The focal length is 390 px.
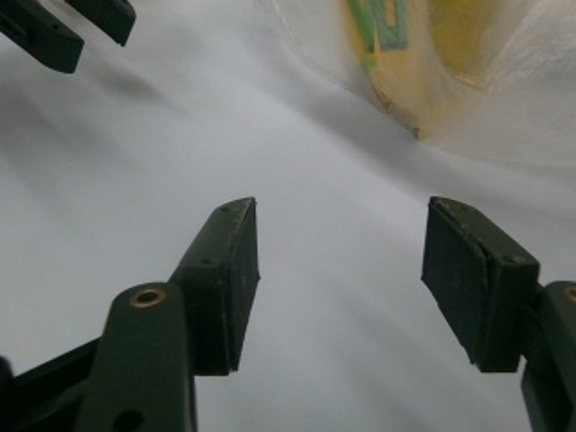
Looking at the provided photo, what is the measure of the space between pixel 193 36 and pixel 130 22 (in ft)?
0.142

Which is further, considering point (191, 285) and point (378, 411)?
point (378, 411)

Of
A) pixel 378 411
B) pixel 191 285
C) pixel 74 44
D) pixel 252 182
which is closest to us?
pixel 191 285

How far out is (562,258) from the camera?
0.148 m

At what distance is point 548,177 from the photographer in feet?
0.548

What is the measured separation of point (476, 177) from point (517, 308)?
11.7 cm

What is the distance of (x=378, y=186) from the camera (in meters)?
0.188

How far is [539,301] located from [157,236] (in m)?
0.181

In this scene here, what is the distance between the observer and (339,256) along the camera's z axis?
17.6 centimetres

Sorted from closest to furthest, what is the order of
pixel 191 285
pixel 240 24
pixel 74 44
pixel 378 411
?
pixel 191 285 → pixel 378 411 → pixel 74 44 → pixel 240 24

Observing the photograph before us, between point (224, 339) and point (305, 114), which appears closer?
point (224, 339)

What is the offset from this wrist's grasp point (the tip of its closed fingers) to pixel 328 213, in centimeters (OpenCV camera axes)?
(0.2, -0.8, 7.7)

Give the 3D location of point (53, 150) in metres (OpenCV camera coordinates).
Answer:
(-0.154, -0.043, 0.269)

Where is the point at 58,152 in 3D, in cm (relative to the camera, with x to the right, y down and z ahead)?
(-14.9, -4.2, 26.7)

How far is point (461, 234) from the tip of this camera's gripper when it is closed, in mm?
36

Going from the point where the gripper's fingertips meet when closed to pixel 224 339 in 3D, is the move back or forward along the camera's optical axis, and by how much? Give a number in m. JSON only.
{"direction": "back", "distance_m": 0.037}

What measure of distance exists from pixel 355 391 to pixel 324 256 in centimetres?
5.8

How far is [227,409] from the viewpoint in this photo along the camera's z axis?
155mm

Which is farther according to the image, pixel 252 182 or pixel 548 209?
pixel 252 182

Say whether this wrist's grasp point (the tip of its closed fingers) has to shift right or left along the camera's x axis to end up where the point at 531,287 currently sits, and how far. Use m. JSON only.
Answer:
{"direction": "right", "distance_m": 0.028}

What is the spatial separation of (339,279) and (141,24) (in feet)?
0.933

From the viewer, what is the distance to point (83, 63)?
0.318m

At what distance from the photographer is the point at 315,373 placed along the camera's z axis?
153 mm

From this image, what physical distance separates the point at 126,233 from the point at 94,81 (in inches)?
5.89

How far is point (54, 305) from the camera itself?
7.98 inches

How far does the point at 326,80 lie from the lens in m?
0.237

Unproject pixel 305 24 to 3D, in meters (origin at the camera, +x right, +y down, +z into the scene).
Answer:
(0.012, -0.128, 0.261)
